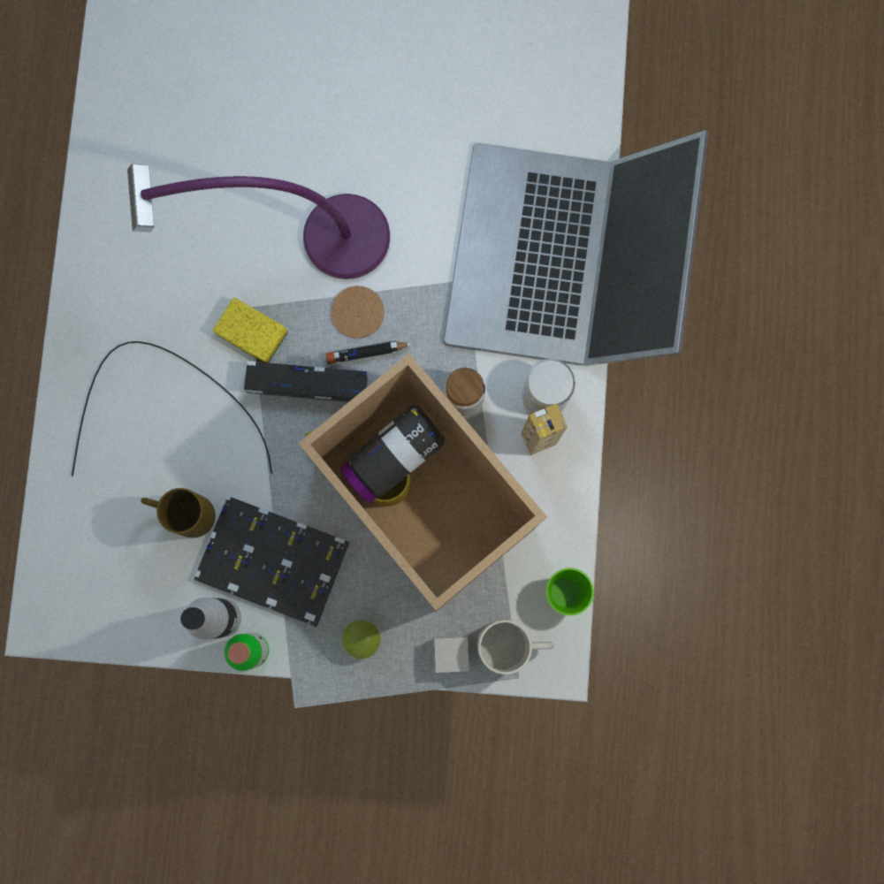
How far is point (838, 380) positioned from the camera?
2.606 metres

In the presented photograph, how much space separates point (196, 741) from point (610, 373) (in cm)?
114.7

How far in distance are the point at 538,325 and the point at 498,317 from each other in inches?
2.58

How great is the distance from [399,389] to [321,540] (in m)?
0.269

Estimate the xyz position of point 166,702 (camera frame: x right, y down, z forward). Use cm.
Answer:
(-56.3, 53.2, 251.5)

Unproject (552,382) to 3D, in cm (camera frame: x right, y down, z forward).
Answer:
(16.4, -8.9, 183.5)

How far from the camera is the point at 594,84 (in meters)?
2.016

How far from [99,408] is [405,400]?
0.483 m

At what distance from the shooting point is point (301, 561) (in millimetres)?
1897

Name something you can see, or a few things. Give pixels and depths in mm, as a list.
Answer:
- coaster (357, 311): 1959 mm
- cup (569, 591): 1897 mm

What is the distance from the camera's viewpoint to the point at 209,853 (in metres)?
2.474

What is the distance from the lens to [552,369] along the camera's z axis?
183.8 cm

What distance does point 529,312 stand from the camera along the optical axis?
194.9 centimetres

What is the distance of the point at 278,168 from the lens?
199.7 centimetres

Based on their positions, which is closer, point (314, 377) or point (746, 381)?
point (314, 377)

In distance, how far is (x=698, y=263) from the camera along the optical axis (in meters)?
2.642

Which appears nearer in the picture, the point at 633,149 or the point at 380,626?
the point at 380,626
